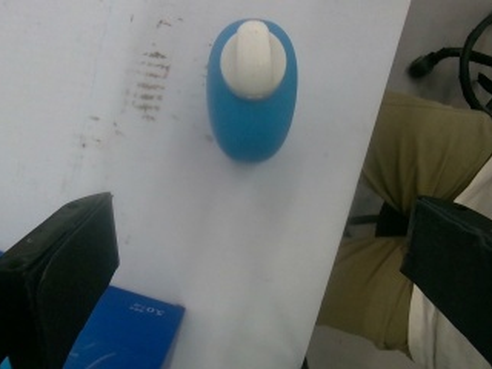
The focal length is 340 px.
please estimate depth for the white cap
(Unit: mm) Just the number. 158
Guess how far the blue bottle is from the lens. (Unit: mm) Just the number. 163
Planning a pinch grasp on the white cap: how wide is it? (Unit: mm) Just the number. 32
